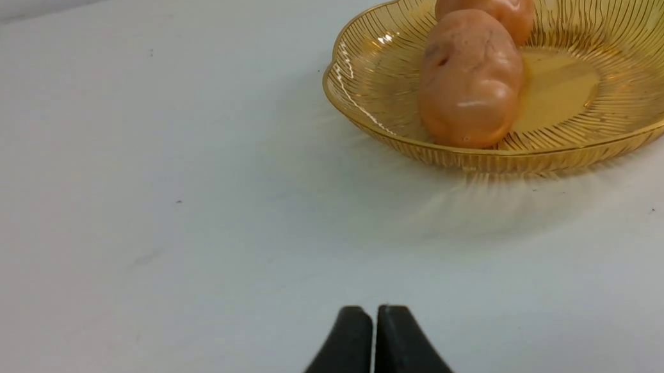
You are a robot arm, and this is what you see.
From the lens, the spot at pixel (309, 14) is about 22.3 in away.
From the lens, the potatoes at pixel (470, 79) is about 11.8 in away.
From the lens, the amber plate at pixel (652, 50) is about 14.4 in away.
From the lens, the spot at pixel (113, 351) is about 11.6 in away.
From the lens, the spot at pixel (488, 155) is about 11.3 in away.
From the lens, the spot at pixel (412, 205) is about 13.1 in away.
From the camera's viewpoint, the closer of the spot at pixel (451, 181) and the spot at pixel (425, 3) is the spot at pixel (451, 181).
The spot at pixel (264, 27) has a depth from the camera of 22.2 in.
